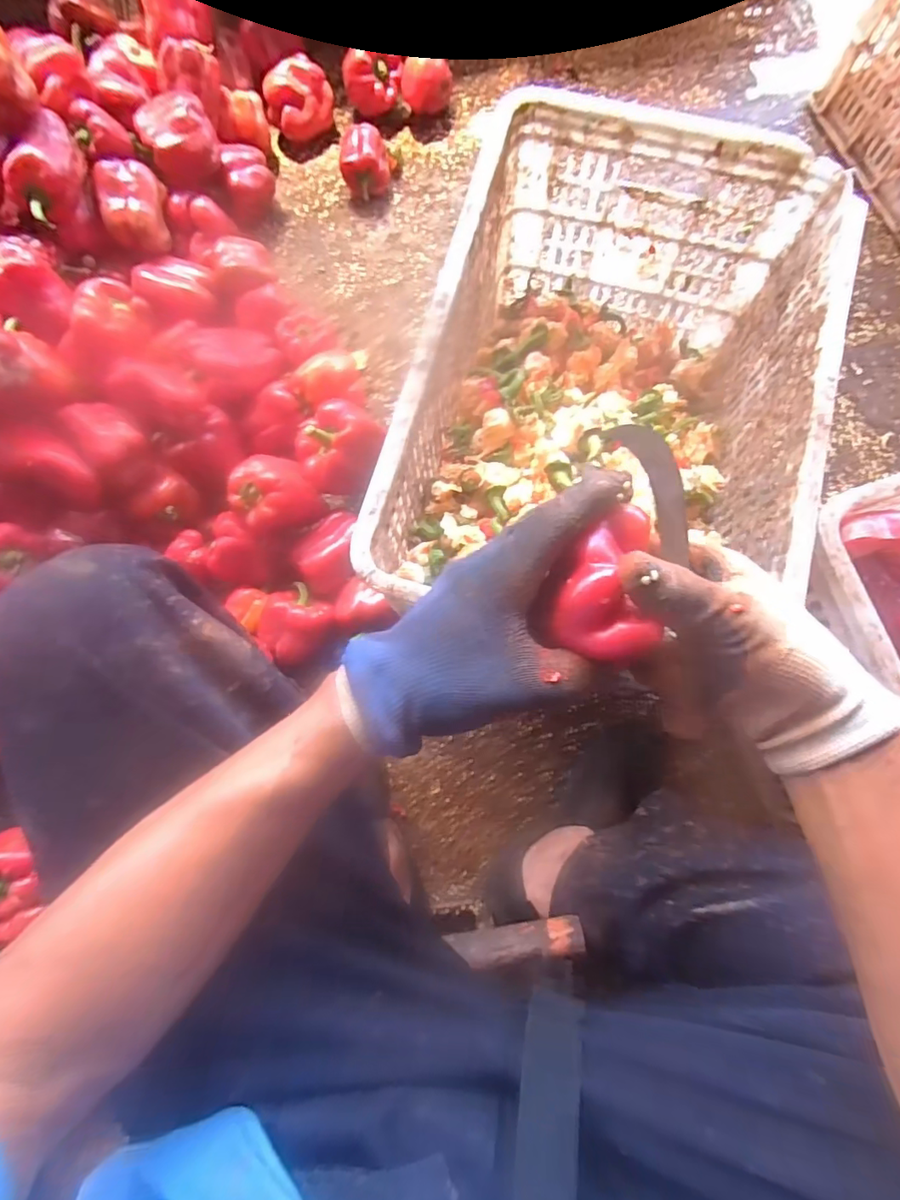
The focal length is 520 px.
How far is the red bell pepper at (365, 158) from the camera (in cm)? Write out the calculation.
Edge pixels: (362, 123), (367, 202)
Real size ≈ 13.0 cm
Size in pixels = √((367 - 362)² + (202 - 123)²) = 79 px
Distance = focal length × real size / size in pixels = 520 × 13.0 / 79 = 85.6 cm
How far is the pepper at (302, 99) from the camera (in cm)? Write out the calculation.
Edge pixels: (297, 53), (297, 146)
Real size ≈ 15.3 cm
Size in pixels = 146 - 53 = 93 px
Distance = focal length × real size / size in pixels = 520 × 15.3 / 93 = 85.5 cm
